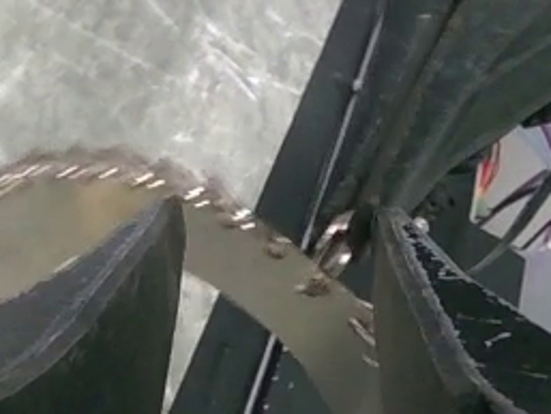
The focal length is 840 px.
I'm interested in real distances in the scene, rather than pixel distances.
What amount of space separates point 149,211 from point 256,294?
3.7 centimetres

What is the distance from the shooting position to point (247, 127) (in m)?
0.439

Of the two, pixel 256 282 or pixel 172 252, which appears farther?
pixel 256 282

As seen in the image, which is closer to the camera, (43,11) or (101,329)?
(101,329)

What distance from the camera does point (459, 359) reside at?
82 mm

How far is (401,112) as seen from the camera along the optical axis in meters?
0.148

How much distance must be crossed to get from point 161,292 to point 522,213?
40.4 cm

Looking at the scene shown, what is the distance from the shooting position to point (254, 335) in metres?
0.387

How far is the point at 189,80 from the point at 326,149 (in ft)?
0.280

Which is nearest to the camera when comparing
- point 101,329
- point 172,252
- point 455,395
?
point 455,395

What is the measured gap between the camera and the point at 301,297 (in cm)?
16.3

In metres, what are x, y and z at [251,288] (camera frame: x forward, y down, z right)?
(0.167, 0.016, -0.004)

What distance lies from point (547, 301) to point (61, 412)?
438 millimetres

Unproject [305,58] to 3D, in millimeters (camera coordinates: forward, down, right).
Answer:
(485, -86, 18)

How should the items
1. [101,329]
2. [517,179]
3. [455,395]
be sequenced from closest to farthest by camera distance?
[455,395] → [101,329] → [517,179]

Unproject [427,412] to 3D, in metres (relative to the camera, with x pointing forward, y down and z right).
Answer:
(0.082, 0.020, 0.015)

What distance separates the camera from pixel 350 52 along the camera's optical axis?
1.687ft

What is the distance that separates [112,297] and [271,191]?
1.081ft

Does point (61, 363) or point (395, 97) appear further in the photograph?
point (395, 97)

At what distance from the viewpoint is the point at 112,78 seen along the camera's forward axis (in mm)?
412

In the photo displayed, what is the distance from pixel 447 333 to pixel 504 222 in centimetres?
42.9

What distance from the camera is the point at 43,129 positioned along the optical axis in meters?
0.380

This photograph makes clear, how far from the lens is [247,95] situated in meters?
0.450
